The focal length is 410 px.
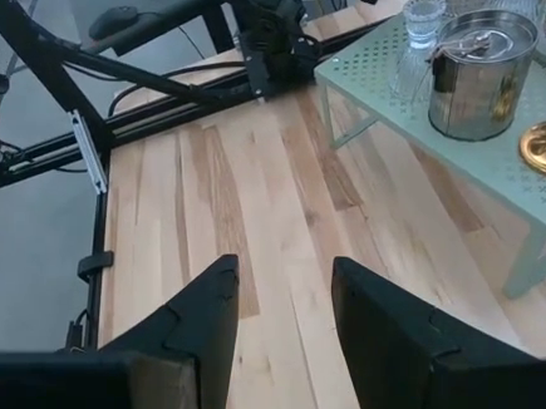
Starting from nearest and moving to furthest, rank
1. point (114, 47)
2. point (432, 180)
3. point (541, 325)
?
point (541, 325), point (432, 180), point (114, 47)

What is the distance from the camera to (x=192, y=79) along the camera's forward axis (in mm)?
834

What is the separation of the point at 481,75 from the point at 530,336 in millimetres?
275

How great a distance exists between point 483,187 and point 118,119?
2.187 ft

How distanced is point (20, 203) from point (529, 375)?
8.158 ft

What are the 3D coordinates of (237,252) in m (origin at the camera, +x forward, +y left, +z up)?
(0.574, 0.051, -0.068)

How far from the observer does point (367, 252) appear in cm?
52.9

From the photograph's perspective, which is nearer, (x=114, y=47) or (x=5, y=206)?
(x=114, y=47)

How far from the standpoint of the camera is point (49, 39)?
601 millimetres

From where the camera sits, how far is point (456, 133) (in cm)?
40.2

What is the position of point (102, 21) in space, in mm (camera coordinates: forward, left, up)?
(897, 389, 416)

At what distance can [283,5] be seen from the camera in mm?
638

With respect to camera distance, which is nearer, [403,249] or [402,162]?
[403,249]

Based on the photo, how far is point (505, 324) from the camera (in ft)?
1.46

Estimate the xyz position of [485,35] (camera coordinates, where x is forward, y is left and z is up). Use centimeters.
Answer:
(35.4, -18.0, 14.4)

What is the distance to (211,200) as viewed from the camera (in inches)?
25.29

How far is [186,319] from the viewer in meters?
0.07

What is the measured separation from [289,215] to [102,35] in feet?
2.14

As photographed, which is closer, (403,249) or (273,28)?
(403,249)

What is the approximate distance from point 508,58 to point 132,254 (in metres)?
0.53

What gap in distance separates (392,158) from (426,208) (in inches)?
3.88

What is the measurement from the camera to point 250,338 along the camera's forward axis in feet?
1.64

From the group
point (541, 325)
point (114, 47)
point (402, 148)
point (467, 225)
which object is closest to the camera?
point (541, 325)
